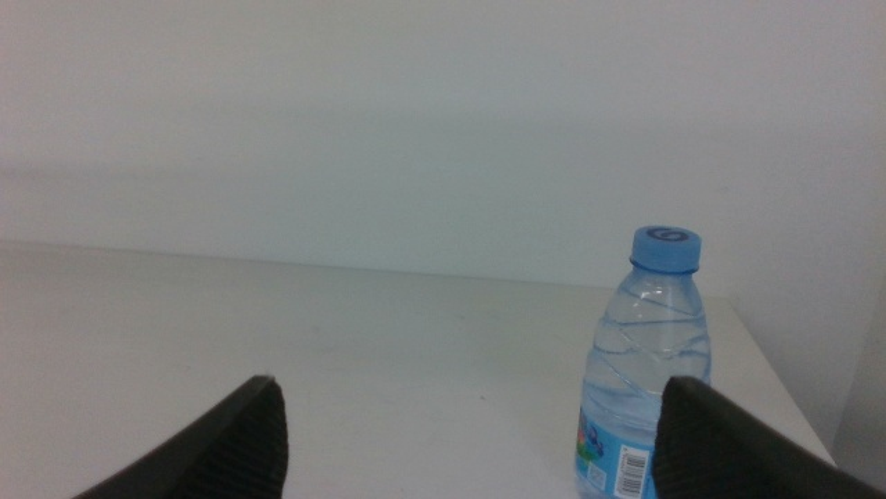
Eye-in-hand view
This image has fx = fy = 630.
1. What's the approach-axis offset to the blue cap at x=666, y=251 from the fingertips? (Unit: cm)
18.3 centimetres.
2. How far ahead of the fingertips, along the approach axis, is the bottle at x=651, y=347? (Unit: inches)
6.9 inches.
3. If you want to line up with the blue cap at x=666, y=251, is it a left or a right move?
Right.
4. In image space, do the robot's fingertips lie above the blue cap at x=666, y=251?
No.
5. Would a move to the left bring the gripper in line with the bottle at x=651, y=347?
No.
